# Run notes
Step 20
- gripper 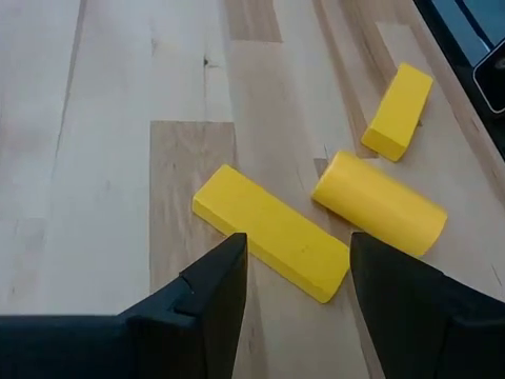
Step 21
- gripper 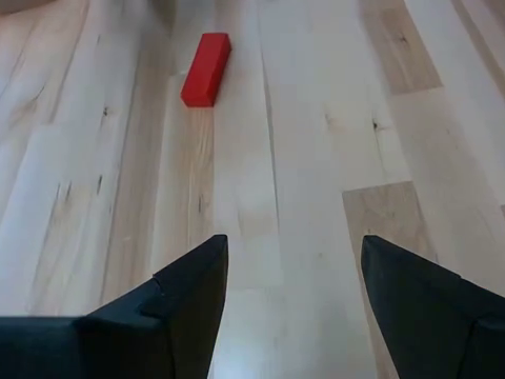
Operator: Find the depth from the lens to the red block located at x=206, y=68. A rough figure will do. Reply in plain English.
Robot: Roughly 0.28 m from the viewpoint.
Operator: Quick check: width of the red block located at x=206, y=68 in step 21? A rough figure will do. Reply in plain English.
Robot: It's about 0.03 m across.
